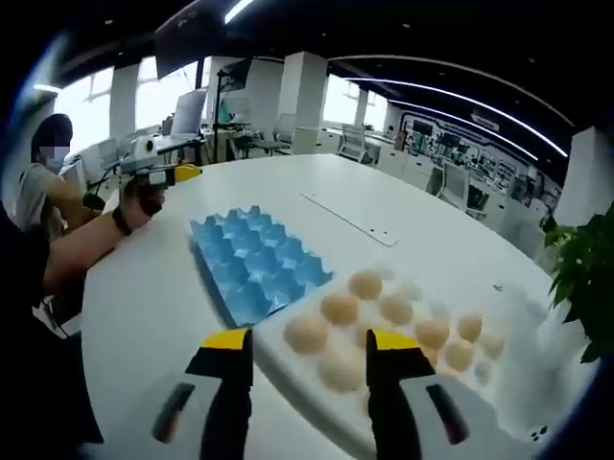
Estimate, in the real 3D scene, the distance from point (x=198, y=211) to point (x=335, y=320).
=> Around 39.4 centimeters
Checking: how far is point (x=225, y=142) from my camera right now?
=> Around 222.8 centimeters
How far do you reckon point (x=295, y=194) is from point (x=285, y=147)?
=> Around 262.8 centimeters
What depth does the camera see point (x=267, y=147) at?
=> Around 269.4 centimeters
